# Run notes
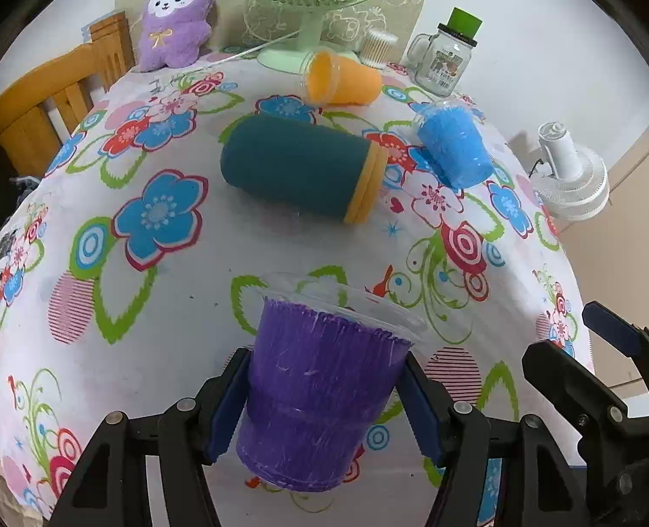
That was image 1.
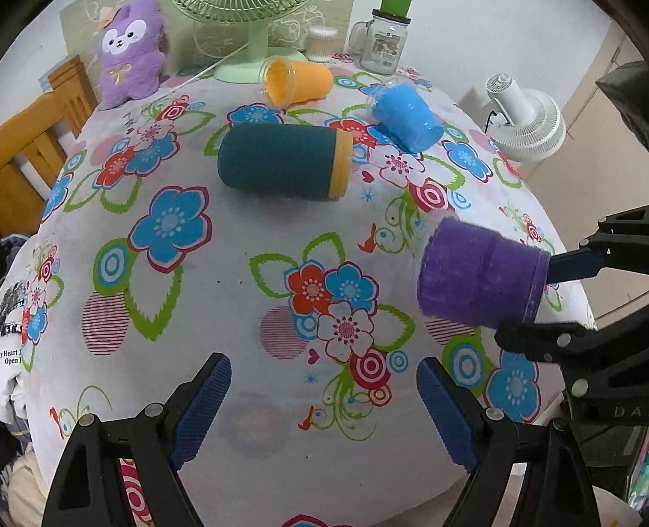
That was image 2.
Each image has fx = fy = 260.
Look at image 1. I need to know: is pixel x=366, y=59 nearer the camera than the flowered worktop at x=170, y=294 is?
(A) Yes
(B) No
B
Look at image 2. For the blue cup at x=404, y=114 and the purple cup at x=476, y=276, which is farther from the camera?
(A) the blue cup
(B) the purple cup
A
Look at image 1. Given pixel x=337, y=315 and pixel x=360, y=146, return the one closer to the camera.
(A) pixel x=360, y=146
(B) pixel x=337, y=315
B
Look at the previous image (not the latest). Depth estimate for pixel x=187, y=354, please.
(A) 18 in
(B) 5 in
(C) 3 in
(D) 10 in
B
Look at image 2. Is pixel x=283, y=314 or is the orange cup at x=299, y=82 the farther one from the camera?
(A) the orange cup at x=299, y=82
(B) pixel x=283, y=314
A
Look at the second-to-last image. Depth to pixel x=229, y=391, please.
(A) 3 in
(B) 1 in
A
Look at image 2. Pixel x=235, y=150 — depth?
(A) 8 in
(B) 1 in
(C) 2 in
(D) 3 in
A
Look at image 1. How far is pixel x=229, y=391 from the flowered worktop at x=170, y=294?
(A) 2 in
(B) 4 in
B
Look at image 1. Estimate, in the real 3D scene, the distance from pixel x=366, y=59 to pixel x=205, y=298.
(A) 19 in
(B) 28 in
A
